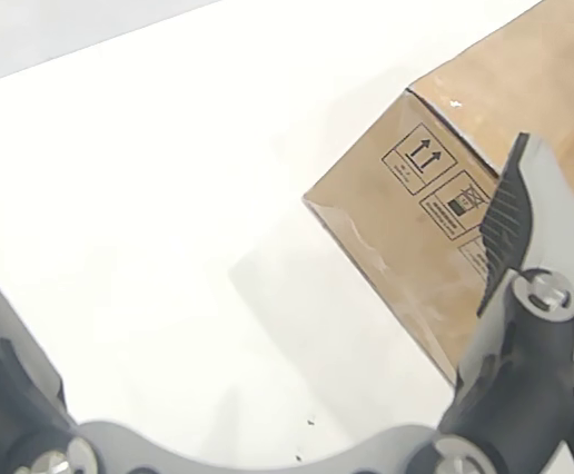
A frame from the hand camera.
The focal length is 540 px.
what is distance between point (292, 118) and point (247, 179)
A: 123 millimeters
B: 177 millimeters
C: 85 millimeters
C

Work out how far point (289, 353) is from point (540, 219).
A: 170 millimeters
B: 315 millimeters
B

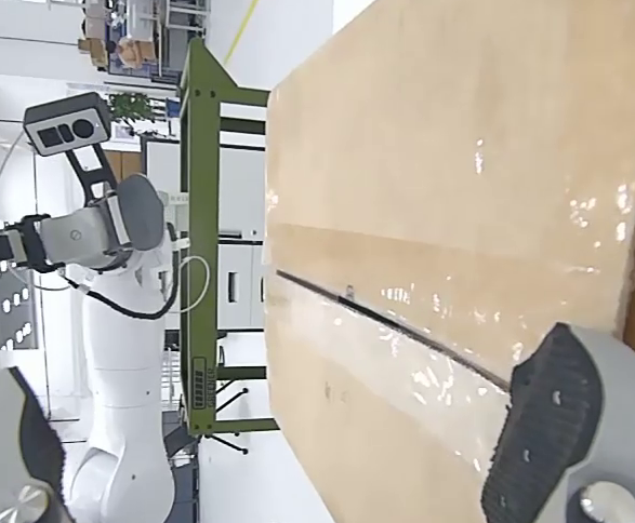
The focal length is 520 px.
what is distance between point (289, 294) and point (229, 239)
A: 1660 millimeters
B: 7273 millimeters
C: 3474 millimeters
A

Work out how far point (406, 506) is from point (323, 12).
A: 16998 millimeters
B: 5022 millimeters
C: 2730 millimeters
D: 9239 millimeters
C

